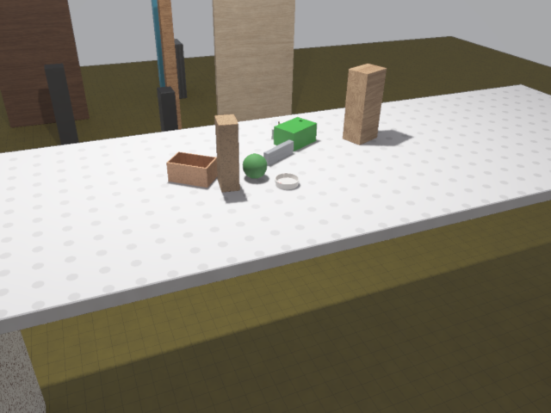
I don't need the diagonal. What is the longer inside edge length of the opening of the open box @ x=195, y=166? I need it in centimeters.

8.9

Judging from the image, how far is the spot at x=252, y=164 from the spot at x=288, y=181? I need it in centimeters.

9.0

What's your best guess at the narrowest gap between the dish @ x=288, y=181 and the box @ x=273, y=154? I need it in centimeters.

6.9

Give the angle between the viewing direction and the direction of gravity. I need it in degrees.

59

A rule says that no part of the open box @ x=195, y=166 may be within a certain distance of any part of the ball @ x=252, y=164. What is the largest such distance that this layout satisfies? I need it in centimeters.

5.6

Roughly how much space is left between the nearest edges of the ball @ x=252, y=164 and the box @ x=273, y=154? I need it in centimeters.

3.5

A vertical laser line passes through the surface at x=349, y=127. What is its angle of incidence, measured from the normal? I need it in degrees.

90

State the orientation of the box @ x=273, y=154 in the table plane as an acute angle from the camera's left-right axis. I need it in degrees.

51

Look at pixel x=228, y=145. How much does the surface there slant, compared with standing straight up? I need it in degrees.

0

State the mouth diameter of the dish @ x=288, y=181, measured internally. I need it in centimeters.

5.1

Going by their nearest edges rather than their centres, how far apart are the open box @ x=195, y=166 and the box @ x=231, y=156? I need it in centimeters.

0.9

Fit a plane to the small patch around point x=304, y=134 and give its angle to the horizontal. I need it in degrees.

89

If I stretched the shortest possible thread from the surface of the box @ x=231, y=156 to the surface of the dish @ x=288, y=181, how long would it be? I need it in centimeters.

7.9

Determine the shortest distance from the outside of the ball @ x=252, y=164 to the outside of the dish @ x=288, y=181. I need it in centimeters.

2.4

